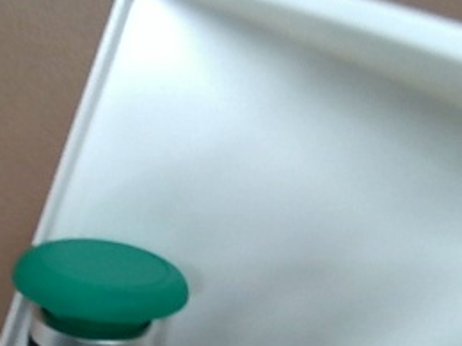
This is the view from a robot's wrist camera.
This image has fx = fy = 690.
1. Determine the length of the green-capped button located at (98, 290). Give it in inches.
1.5 inches.
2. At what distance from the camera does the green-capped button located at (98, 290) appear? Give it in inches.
5.6 inches.
